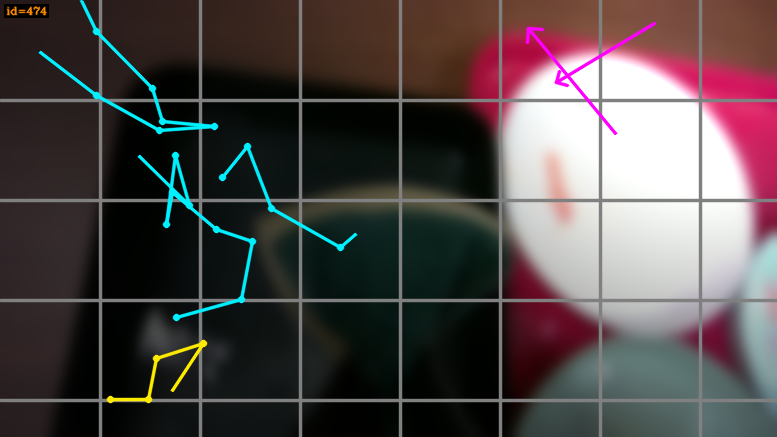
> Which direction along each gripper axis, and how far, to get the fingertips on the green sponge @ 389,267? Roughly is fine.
0 cm right, 3 cm up, 1 cm back
